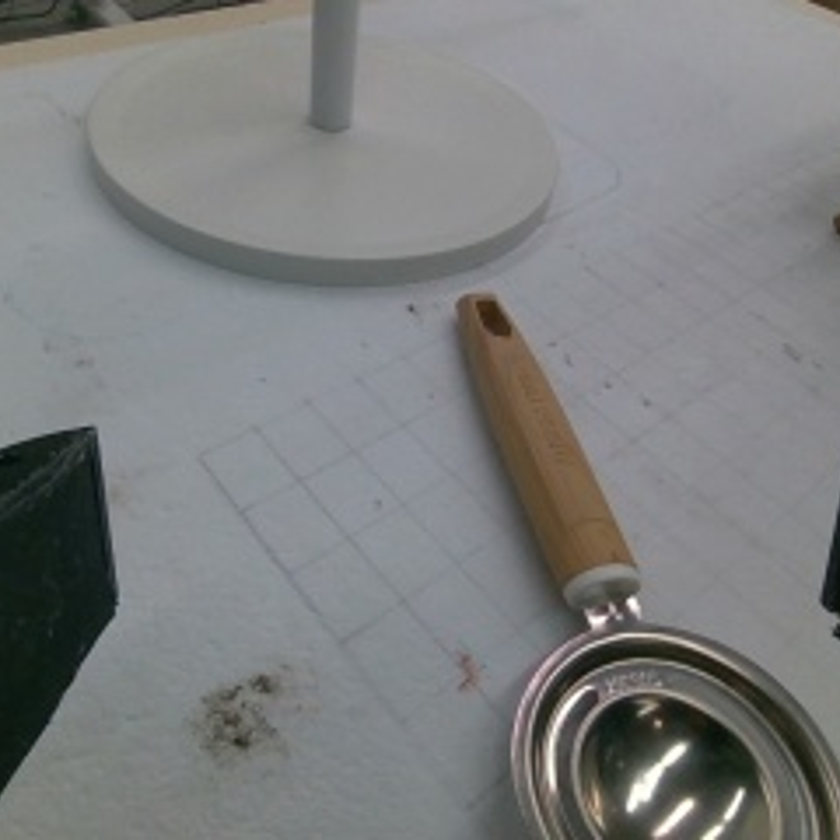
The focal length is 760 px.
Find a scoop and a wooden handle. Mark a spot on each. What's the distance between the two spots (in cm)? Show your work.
Scoop: pixel (666, 743), depth: about 17.2 cm
Wooden handle: pixel (589, 561), depth: about 19.2 cm
Gap across the image: about 4.0 cm
Depth gap = 19.2 - 17.2 = 2.0 cm
Distance = sqrt(gap across the image^2 + depth gap^2) = sqrt(4.0^2 + 2.0^2) = 4.5 cm
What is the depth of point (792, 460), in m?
0.250
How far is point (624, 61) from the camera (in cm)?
46.2
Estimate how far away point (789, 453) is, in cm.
25.3
